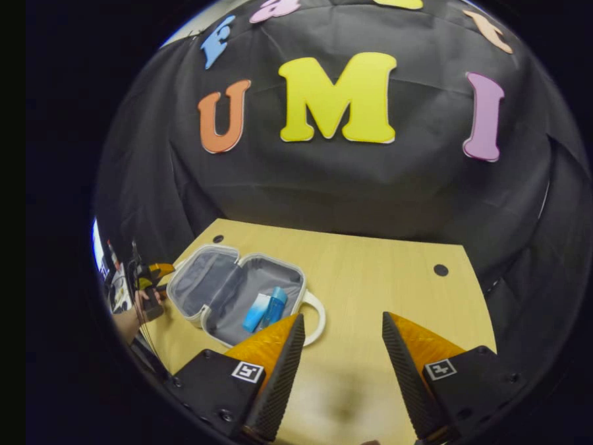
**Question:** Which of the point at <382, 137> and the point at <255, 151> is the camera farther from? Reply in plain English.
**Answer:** The more distant is the point at <255, 151>.

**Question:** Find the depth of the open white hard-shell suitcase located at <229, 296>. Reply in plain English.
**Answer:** Around 523 millimeters.

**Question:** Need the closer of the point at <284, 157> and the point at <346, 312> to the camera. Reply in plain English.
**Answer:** The point at <346, 312> is nearer the lens.

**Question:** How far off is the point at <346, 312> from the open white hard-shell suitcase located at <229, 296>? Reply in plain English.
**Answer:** About 307 millimeters, straight-line.

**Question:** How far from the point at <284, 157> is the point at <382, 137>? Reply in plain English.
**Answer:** Around 334 millimeters.

